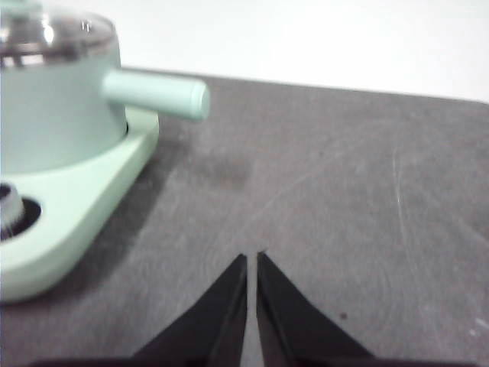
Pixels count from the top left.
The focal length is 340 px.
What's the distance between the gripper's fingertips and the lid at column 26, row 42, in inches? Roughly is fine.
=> 9 in
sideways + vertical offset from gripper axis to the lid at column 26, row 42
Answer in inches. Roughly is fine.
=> 6 in to the left; 3 in up
